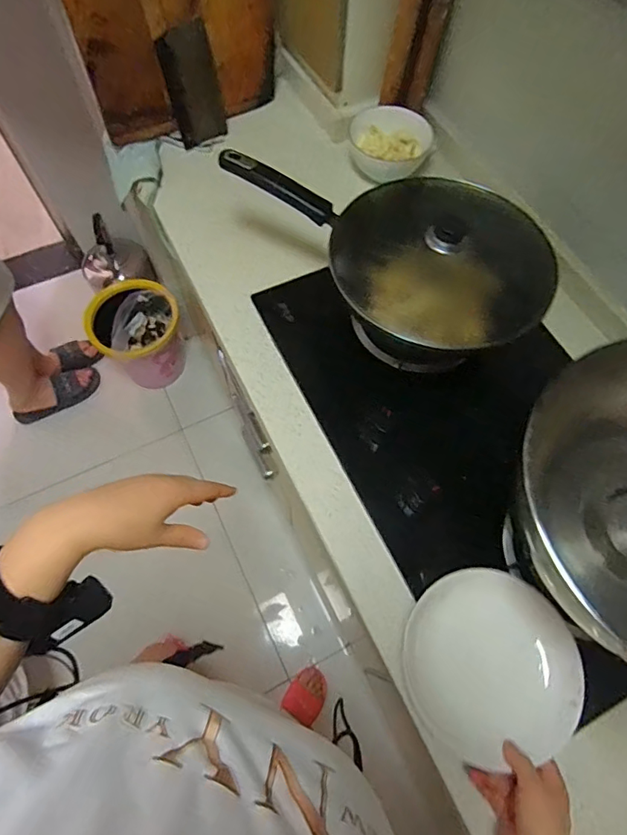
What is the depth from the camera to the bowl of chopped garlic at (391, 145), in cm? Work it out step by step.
Edge pixels: (349, 144), (433, 144)
Real size across the view ≈ 16.0 cm
Size in pixels = 433 − 349 = 84 px
Focal length ≈ 480 px
Distance from the camera = focal length × real size ÷ size in pixels = 480 × 16.0 ÷ 84 = 91.4 cm
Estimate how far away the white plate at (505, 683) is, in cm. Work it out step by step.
Edge pixels: (491, 568), (491, 772)
Real size across the view ≈ 24.0 cm
Size in pixels = 772 − 568 = 204 px
Distance from the camera = focal length × real size ÷ size in pixels = 480 × 24.0 ÷ 204 = 56.5 cm
